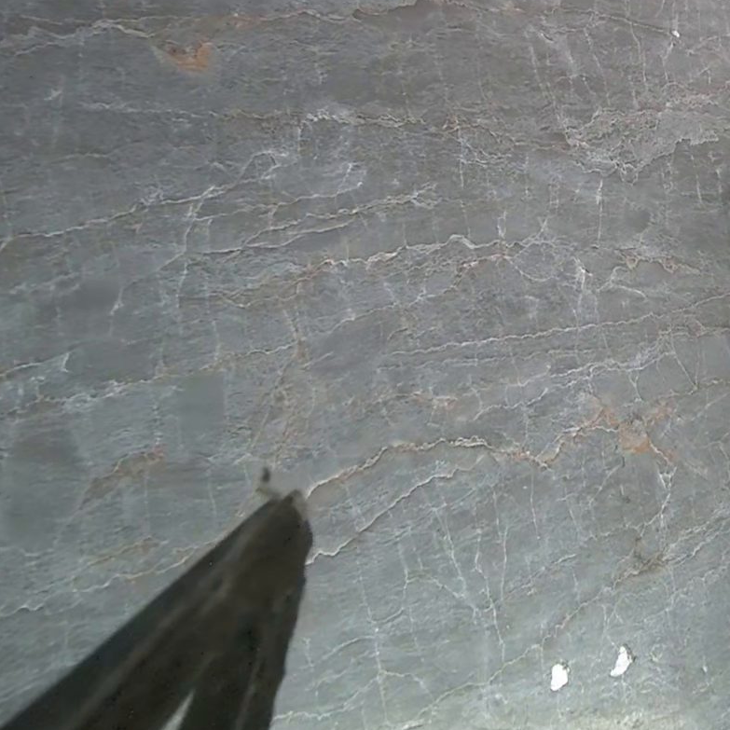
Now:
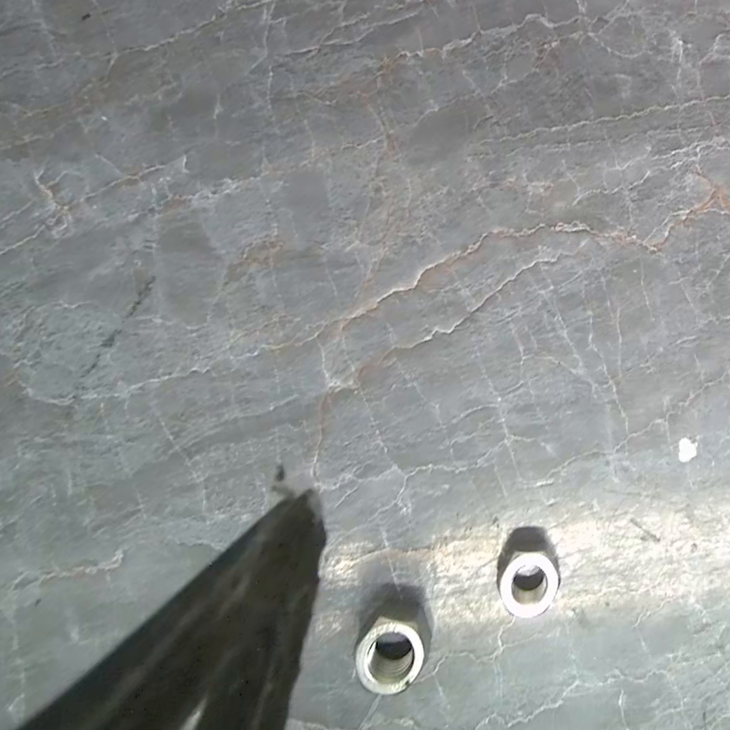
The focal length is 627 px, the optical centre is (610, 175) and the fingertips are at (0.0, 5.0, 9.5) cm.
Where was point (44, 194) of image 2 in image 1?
out of view
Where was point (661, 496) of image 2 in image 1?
out of view
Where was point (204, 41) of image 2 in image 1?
[117, 232]
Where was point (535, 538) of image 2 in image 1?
out of view
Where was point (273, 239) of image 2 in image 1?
[153, 449]
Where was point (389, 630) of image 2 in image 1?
out of view
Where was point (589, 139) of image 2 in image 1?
[495, 355]
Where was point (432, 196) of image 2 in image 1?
[335, 406]
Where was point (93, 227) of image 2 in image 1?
out of view
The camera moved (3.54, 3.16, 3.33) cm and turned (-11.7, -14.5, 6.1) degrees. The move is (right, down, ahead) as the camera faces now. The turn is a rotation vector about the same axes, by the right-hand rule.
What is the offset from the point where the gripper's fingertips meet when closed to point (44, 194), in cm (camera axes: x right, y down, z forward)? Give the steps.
Match in image 1: out of view, so can't triangulate
Estimated depth ≈ 22.2 cm
Right of the camera ≈ -20.2 cm
Down from the camera ≈ 0.6 cm
From the fingertips = (right, down, depth) − fingertips = (-20.2, 0.6, 22.2) − (0.0, 5.0, 9.5) = (-20.2, -4.4, 12.7) cm
Is that point where the fingertips would close? no
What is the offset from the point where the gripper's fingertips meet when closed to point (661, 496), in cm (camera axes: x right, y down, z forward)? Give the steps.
Match in image 1: out of view, so can't triangulate
Estimated depth ≈ 25.3 cm
Right of the camera ≈ 2.0 cm
Down from the camera ≈ 12.1 cm
From the fingertips = (right, down, depth) − fingertips = (2.0, 12.1, 25.3) − (0.0, 5.0, 9.5) = (2.0, 7.1, 15.8) cm
Is that point where the fingertips would close? no
